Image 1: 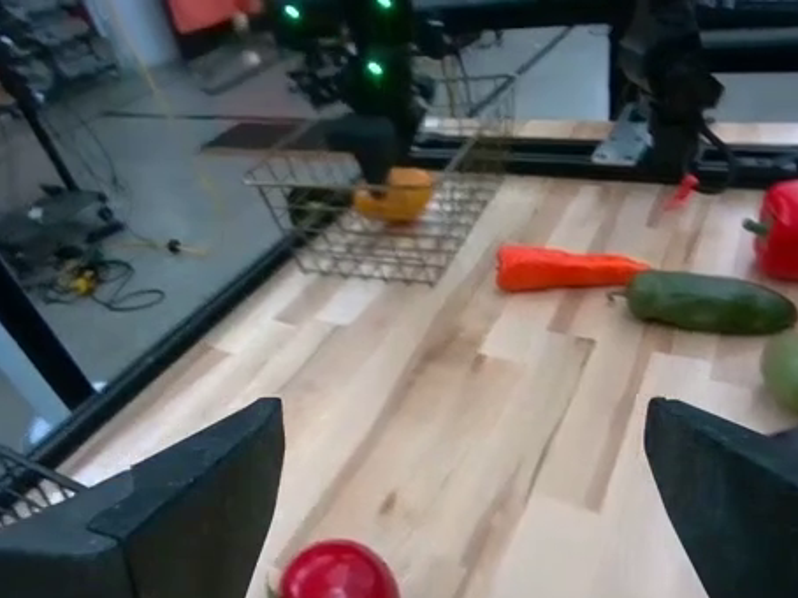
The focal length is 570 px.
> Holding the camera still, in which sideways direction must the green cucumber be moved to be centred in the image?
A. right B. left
B. left
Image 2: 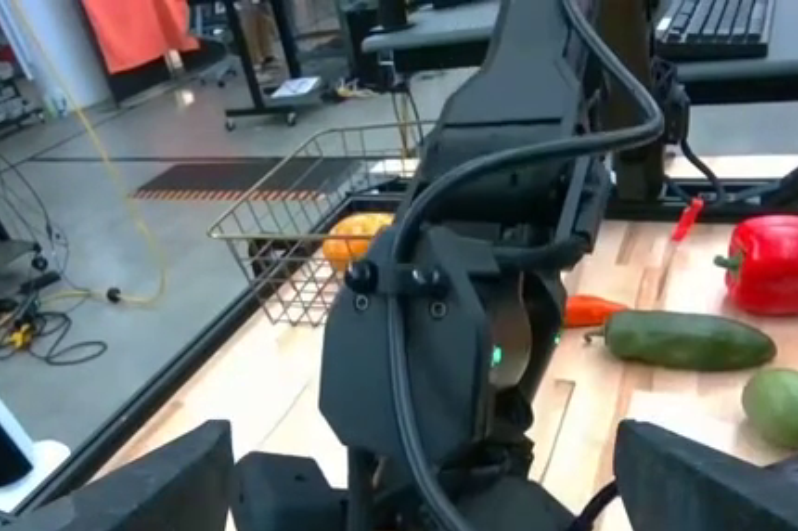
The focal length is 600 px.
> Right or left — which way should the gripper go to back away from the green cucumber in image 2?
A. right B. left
B. left
